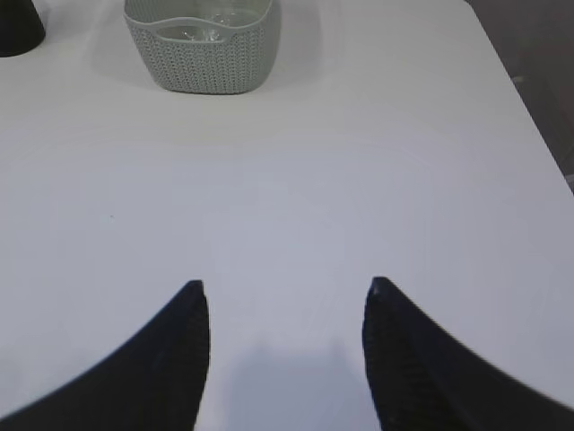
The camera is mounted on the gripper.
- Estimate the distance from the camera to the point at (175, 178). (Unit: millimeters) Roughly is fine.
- 431 mm
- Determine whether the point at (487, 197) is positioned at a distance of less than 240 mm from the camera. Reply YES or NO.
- NO
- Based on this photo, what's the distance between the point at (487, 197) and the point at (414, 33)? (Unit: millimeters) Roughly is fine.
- 277 mm
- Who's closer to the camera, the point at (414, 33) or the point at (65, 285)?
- the point at (65, 285)
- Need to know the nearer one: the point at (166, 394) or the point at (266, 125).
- the point at (166, 394)
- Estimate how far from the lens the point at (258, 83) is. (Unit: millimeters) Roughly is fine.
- 513 mm
